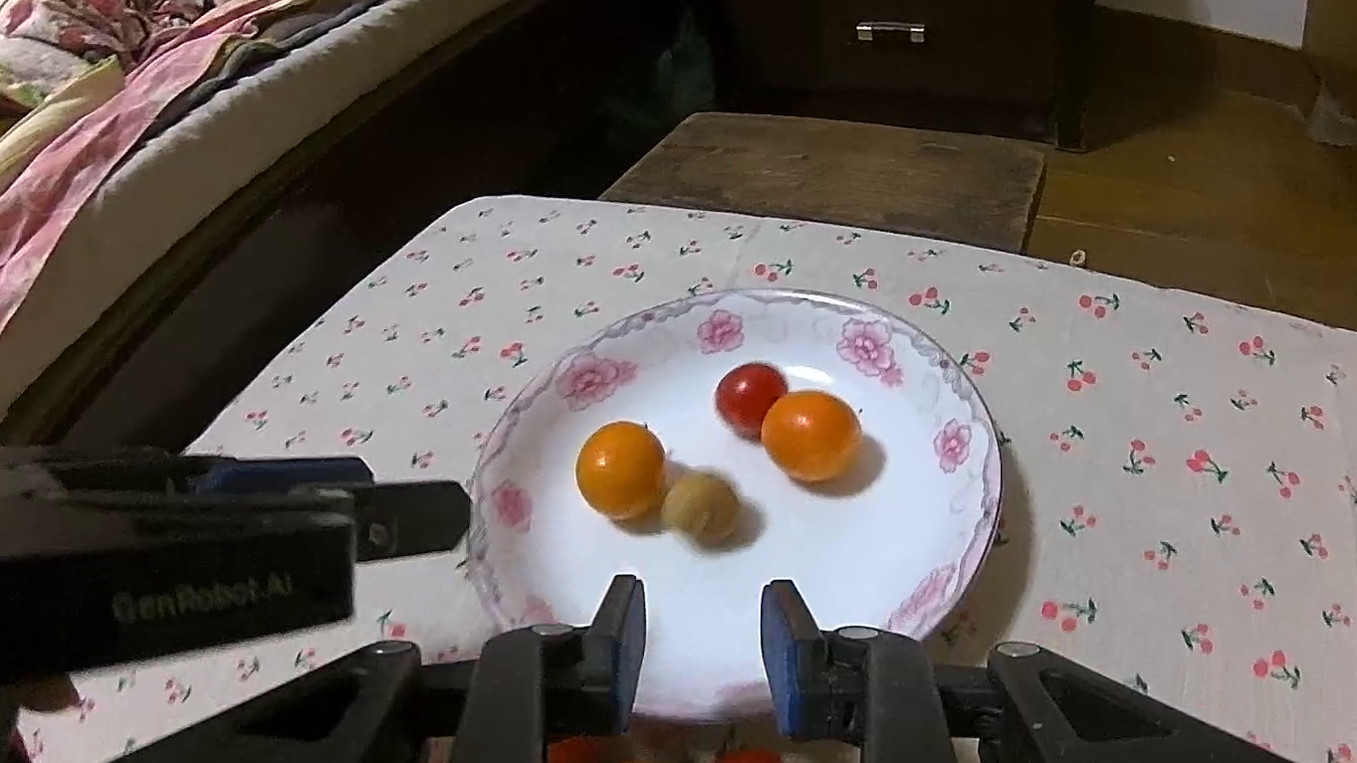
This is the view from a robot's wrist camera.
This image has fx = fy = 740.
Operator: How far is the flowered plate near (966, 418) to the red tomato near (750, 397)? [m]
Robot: It's about 0.082 m.
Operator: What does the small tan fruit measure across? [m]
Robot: About 0.028 m across.
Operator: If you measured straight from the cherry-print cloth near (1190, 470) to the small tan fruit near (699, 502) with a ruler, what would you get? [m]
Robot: My estimate is 0.194 m.
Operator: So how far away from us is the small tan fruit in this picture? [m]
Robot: The depth is 0.255 m.
